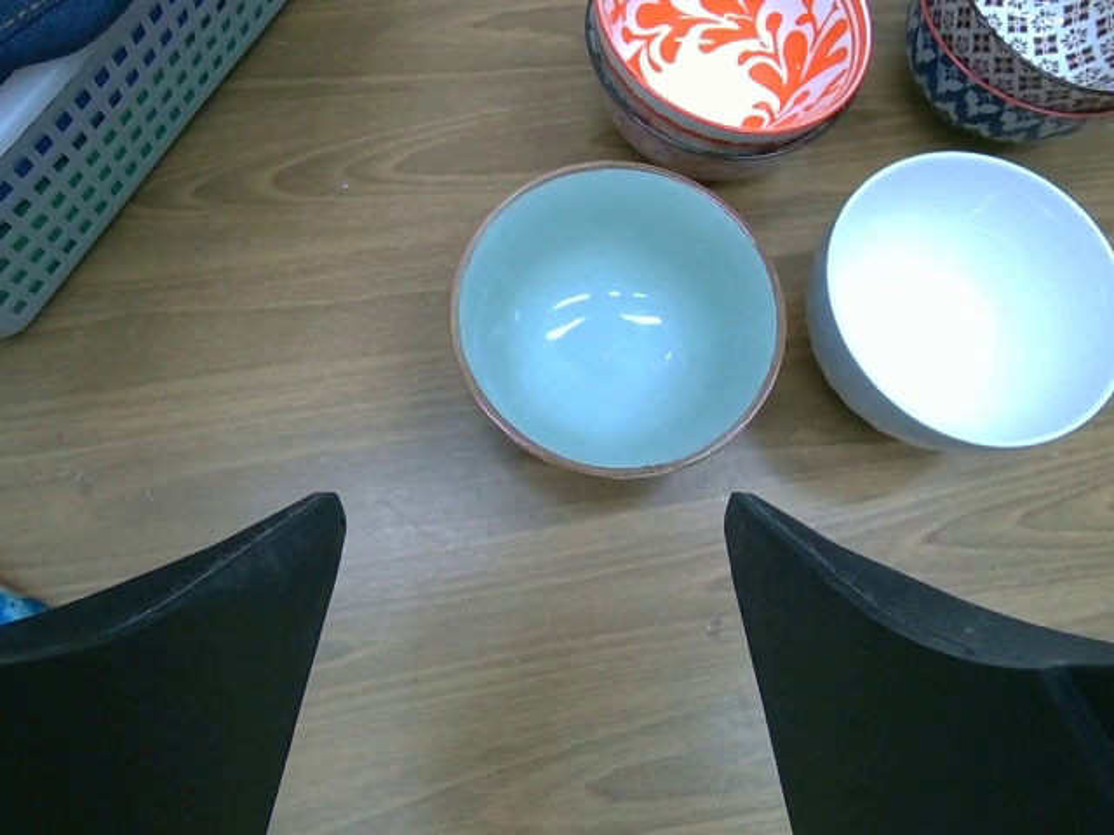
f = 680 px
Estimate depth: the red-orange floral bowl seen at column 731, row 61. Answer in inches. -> around 12.3 in
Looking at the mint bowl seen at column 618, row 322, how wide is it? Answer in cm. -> around 11.9 cm
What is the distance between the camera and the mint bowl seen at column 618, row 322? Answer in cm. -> around 28.1 cm
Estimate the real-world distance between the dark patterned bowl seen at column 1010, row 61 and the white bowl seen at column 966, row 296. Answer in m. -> around 0.092 m
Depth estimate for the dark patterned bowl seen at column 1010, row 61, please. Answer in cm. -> around 26.9 cm
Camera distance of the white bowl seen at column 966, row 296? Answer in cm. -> around 28.7 cm
